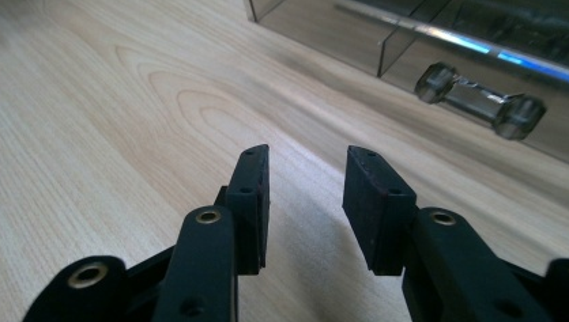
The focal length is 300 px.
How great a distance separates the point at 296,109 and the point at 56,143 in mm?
128

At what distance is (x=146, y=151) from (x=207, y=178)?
0.126ft

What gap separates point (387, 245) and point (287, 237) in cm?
4.8

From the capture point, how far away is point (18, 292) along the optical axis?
11.1cm

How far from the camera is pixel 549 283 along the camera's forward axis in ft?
0.184

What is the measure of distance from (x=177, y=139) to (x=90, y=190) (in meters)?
0.045

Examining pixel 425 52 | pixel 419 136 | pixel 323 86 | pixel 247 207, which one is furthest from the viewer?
pixel 323 86

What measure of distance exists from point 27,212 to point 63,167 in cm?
2.5

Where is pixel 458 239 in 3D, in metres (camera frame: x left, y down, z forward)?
(-0.036, 0.016, 0.061)

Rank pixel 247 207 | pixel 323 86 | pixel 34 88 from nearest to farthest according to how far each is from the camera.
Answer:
pixel 247 207 → pixel 323 86 → pixel 34 88

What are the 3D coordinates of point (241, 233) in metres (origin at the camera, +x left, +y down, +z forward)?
(0.011, 0.018, 0.073)

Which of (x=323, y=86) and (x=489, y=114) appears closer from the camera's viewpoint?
(x=489, y=114)

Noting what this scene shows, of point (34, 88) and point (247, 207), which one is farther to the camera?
point (34, 88)

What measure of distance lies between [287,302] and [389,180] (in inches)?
2.24

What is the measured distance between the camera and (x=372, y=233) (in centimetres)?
7.7

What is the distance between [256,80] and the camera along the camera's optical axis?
0.170 meters

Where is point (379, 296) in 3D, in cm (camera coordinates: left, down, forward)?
(-3.2, 4.7, 10.1)

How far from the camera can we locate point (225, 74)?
6.93 inches

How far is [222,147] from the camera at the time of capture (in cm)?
14.4

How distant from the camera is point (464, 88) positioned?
9.3 centimetres

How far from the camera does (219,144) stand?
14.5cm

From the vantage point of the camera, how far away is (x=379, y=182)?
3.00 inches

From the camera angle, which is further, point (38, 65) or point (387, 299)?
point (38, 65)
